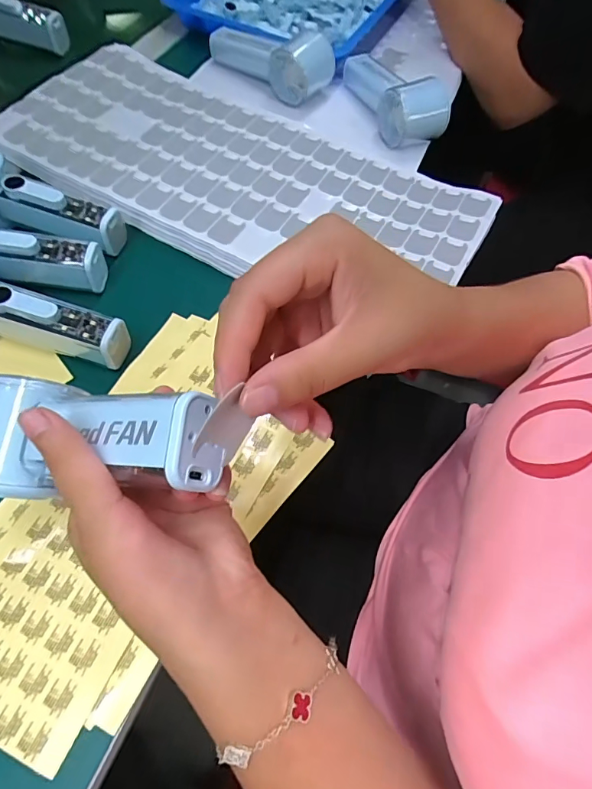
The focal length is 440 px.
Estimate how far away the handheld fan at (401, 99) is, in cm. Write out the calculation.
Opposite edges: (346, 87), (448, 87)
Real size ≈ 11.9 cm
Apparent size = 448 - 346 = 102 px
Depth = focal length * real size / apparent size = 440 * 11.9 / 102 = 51.3 cm
